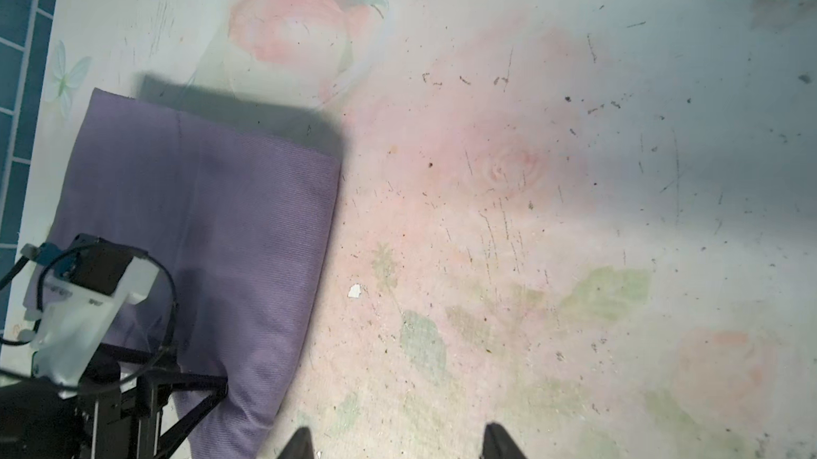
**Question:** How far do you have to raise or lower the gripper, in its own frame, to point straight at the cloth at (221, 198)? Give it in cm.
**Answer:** You'd move 2.1 centimetres down.

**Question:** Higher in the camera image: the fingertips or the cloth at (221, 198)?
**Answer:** In the camera image, the cloth at (221, 198) appears higher than the fingertips.

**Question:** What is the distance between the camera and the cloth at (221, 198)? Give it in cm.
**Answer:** I'd say 30.0 centimetres.

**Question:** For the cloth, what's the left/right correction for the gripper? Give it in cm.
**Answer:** Just about 13.9 centimetres to the left.

